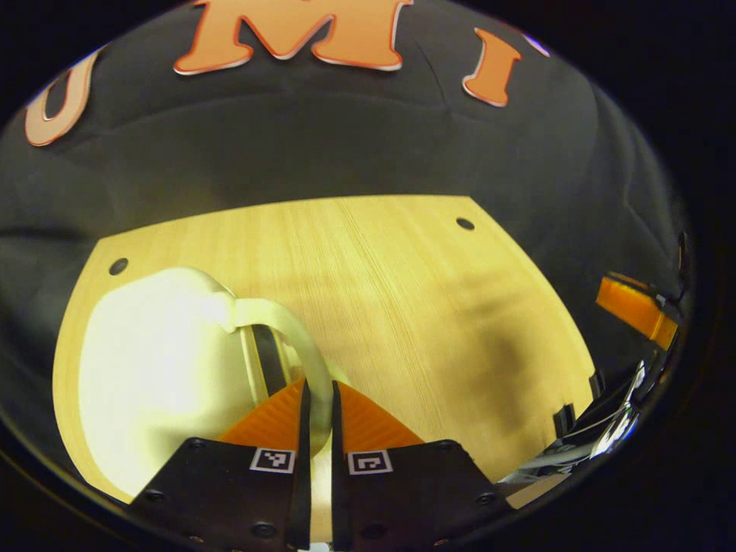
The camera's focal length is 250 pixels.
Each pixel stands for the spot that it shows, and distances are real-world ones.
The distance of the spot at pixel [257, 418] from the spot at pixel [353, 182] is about 21.0 in.
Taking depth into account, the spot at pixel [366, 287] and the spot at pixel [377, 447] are 10.4 in apart.
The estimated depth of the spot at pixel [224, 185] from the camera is 15.6 in.
